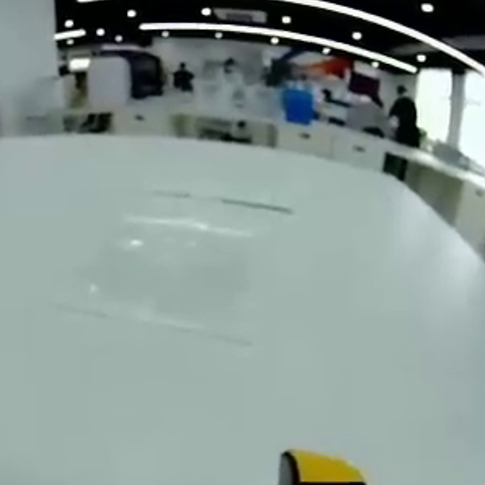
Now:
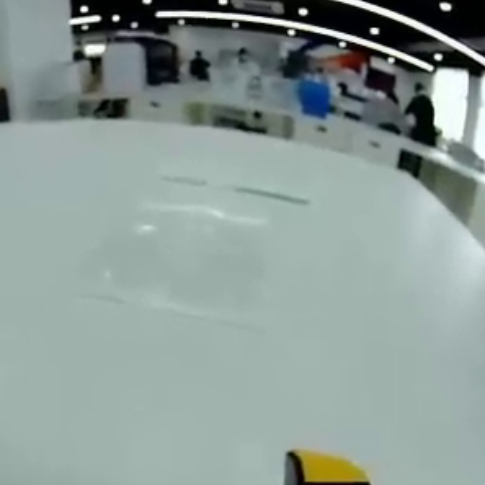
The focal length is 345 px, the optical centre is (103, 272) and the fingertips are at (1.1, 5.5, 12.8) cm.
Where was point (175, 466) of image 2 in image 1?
[165, 476]
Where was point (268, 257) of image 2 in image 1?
[255, 267]
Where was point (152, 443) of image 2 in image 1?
[141, 454]
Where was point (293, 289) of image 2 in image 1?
[279, 298]
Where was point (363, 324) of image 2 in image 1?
[351, 329]
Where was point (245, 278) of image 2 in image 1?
[232, 289]
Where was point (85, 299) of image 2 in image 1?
[72, 315]
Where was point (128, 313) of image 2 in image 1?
[115, 328]
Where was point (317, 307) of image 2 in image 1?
[304, 315]
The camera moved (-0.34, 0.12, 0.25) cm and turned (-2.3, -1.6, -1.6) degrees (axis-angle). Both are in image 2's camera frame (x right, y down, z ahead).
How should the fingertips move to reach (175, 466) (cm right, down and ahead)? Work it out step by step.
Match in image 1: (165, 476)
Lens distortion: too large to triangulate
Depth by eye ≈ 16.1 cm
Right of the camera ≈ 3.9 cm
Down from the camera ≈ 10.4 cm
From the fingertips = (right, down, depth) − fingertips = (3.9, 10.4, 16.1) − (1.1, 5.5, 12.8) = (2.8, 4.9, 3.3) cm
Between the fingers? no
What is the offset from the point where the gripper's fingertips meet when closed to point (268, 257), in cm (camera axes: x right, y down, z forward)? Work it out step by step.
Match in image 1: (255, 267)
Lens distortion: too large to triangulate
Depth by eye ≈ 30.5 cm
Right of the camera ≈ 15.9 cm
Down from the camera ≈ -1.5 cm
From the fingertips = (right, down, depth) − fingertips = (15.9, -1.5, 30.5) − (1.1, 5.5, 12.8) = (14.8, -7.0, 17.7) cm
Between the fingers? no
